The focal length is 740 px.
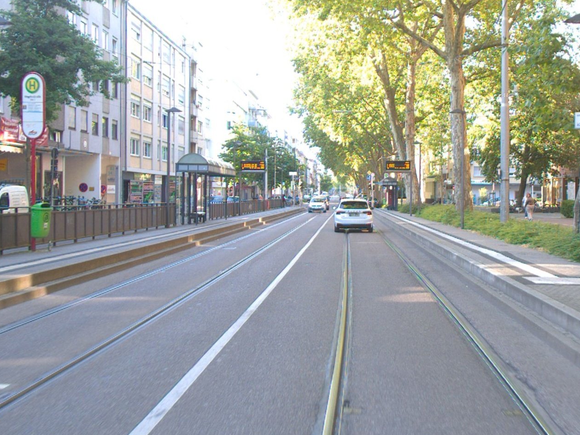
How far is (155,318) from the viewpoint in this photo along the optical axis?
9792 mm

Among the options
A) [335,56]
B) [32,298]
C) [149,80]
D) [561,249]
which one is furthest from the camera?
[149,80]

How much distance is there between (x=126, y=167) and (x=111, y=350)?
4868 cm

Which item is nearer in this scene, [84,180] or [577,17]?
[577,17]

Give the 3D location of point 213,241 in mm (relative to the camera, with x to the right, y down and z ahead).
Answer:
(-2565, 759, 25558)

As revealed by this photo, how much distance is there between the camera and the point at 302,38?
53.3 m

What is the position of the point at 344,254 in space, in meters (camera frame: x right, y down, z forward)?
(1.46, 0.93, 19.72)

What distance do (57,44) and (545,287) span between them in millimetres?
23691

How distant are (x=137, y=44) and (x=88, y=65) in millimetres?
30180

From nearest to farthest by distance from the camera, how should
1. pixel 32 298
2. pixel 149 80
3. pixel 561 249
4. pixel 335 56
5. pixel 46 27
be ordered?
pixel 32 298, pixel 561 249, pixel 46 27, pixel 335 56, pixel 149 80

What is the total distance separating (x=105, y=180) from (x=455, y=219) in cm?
3023

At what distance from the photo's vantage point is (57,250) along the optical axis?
17.4 metres

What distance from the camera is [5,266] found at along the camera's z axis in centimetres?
1324

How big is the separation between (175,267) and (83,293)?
4613 millimetres

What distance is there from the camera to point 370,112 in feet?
259

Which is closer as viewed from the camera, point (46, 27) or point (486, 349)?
point (486, 349)

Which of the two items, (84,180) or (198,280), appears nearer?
(198,280)

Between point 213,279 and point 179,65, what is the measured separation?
201 ft

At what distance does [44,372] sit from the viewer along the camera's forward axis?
22.2 feet

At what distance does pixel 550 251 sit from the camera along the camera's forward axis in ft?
50.9

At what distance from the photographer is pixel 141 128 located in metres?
59.4

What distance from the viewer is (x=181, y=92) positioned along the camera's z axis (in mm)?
73383

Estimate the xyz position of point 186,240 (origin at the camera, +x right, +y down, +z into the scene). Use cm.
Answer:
(-304, 64, 2243)
